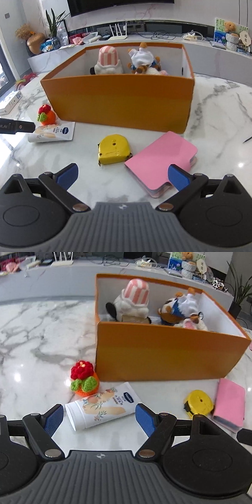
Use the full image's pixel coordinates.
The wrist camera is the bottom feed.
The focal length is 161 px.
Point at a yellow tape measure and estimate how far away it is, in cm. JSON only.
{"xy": [199, 403], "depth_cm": 21.3}
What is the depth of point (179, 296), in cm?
25.7
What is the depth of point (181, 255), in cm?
107.8
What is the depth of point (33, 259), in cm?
113.4
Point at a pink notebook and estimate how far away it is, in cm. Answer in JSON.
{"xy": [230, 404], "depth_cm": 21.1}
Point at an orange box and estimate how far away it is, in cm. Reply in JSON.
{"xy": [163, 354], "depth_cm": 20.9}
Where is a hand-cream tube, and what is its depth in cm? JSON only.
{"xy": [101, 411], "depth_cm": 19.4}
